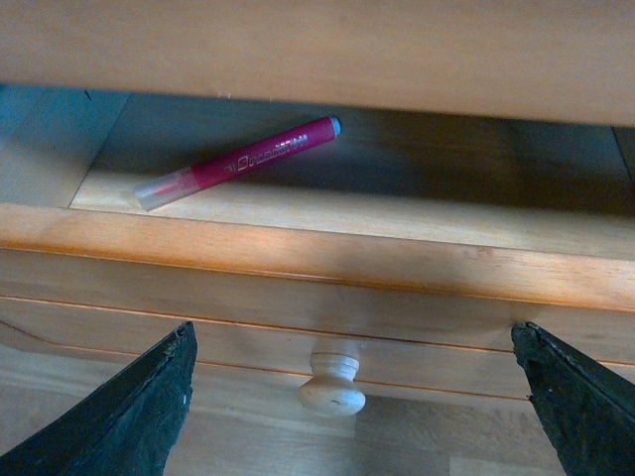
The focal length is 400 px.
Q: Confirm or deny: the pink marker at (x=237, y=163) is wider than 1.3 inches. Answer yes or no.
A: no
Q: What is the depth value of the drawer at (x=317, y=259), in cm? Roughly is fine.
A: 9 centimetres or so.
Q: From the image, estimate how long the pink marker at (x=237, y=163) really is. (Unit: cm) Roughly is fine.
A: It's about 13 centimetres long.
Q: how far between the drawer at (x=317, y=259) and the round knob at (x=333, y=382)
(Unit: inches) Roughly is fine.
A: I'd say 2 inches.
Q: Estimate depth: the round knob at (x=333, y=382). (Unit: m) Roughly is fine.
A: Its depth is about 0.13 metres.
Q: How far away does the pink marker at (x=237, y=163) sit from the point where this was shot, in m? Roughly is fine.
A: Maybe 0.23 metres.
